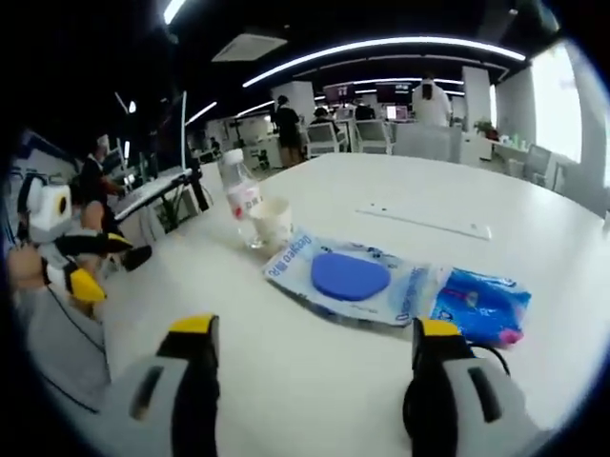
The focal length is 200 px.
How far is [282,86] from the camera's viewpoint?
15.696 feet

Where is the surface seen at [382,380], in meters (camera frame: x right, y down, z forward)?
(0.064, 0.138, 0.137)

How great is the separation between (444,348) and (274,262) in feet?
0.815

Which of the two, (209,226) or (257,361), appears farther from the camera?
(209,226)

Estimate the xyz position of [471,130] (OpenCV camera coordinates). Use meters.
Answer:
(3.796, -2.405, 3.201)

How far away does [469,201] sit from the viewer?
0.392m

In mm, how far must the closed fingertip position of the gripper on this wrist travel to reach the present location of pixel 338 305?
94

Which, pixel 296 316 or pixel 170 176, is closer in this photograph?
pixel 296 316

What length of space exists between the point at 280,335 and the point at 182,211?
224.0 cm

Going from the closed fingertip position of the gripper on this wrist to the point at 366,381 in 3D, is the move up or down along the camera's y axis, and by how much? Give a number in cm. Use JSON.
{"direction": "down", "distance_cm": 8.3}

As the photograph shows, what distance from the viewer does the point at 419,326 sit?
0.306 feet

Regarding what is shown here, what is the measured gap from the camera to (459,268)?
230 millimetres

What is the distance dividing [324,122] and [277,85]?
12.645 feet

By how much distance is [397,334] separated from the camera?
176 millimetres

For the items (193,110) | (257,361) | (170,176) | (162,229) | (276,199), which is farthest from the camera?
(193,110)

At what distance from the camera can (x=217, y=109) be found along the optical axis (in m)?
4.569

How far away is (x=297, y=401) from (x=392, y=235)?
0.289 meters

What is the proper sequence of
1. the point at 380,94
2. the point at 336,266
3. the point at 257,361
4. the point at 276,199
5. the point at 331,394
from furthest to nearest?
the point at 380,94
the point at 276,199
the point at 336,266
the point at 257,361
the point at 331,394

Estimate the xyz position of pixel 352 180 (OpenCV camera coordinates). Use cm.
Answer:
(12.2, -15.8, 60.2)

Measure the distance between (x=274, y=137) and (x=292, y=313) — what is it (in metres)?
4.328

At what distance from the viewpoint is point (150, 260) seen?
0.374 meters

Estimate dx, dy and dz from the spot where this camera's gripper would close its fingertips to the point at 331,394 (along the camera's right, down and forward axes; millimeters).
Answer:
(5, 92, 6)

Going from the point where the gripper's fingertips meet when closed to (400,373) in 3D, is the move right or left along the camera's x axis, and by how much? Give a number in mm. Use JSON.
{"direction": "right", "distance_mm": 71}

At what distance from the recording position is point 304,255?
304 mm

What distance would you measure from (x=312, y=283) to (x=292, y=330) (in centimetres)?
7.3

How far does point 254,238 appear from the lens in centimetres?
35.1

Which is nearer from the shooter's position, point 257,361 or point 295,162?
point 257,361
